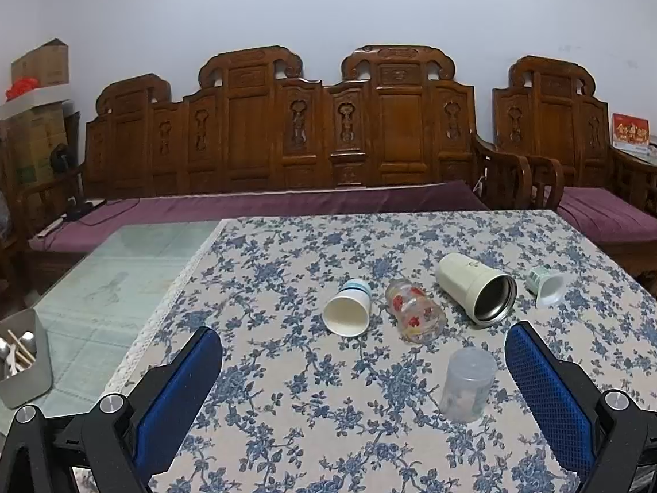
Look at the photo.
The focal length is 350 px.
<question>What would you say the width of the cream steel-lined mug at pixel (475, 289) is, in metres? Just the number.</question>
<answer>0.079</answer>
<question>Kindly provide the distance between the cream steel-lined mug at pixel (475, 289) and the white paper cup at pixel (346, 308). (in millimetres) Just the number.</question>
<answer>196</answer>
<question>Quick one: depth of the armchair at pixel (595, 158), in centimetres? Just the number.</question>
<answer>155.9</answer>
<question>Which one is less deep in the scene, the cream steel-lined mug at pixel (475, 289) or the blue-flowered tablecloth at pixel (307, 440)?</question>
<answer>blue-flowered tablecloth</answer>
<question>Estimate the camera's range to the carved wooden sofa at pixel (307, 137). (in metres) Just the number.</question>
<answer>1.566</answer>
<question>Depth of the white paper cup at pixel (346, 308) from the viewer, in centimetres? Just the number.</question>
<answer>51.7</answer>
